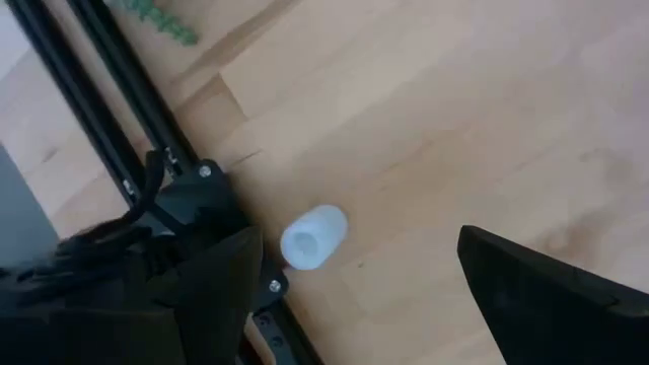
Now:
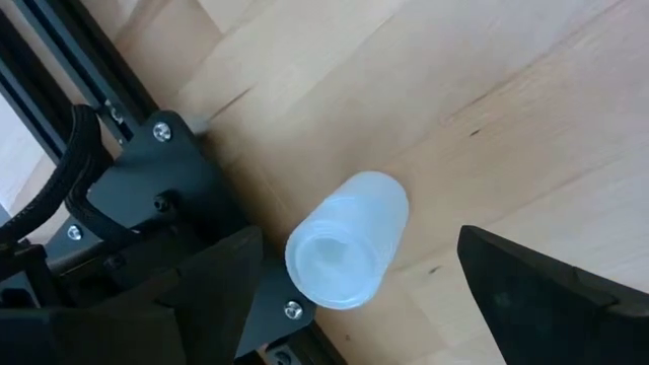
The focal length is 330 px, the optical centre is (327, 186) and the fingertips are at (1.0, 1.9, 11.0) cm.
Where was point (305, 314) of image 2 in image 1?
[282, 289]
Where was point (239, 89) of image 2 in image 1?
[253, 150]
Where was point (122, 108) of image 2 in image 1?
[177, 155]
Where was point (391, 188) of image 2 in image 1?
[338, 214]
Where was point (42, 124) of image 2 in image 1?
[111, 157]
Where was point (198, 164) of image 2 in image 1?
[225, 193]
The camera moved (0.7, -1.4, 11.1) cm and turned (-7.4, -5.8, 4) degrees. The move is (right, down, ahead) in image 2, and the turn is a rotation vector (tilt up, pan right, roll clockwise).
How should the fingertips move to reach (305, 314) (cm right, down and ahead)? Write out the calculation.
Same point in image 1: (282, 289)
Lens distortion: small
With the camera's turn undone = (282, 289) rotated by (7.4, 5.8, -4) degrees = (322, 245)
Shift in y = 245 - 314 = -69 px
Pixels from centre = 245 - 186 = 59 px
Depth = (focal length · move down - pixels from centre · move ahead) / shift = (330 · (-1.4) - 59 · 11.1) / (-69) = (-462 - 654.9) / (-69) = -1116.9 / (-69) = 16.2 cm
Right of the camera = (x - centre x) · depth / focal length = (305 - 327) · 16.2 / 330 = -1.1 cm
Down from the camera = (y - centre y) · depth / focal length = (314 - 186) · 16.2 / 330 = 6.3 cm
From the fingertips = (right, down, depth) - fingertips = (-1.1, 6.3, 16.2) - (1.0, 1.9, 11.0) = (-2.1, 4.4, 5.2) cm
Between the fingers? no
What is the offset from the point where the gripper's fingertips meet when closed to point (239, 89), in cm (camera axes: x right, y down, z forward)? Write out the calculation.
Same point in image 1: (253, 150)
Lens distortion: small
With the camera's turn undone = (253, 150) rotated by (7.4, 5.8, -4) degrees = (282, 111)
Shift in x = 282 - 239 = 43 px
Pixels from centre = 282 - 327 = -45 px
Depth = (focal length · move right - pixels from centre · move ahead) / shift = (330 · 0.7 - (-45) · 11.1) / 43 = (231 - (-499.5)) / 43 = 730.5 / 43 = 17.0 cm
Right of the camera = (x - centre x) · depth / focal length = (239 - 327) · 17.0 / 330 = -4.5 cm
Down from the camera = (y - centre y) · depth / focal length = (89 - 186) · 17.0 / 330 = -5.0 cm
From the fingertips = (right, down, depth) - fingertips = (-4.5, -5.0, 17.0) - (1.0, 1.9, 11.0) = (-5.5, -6.9, 6.0) cm
Between the fingers? no
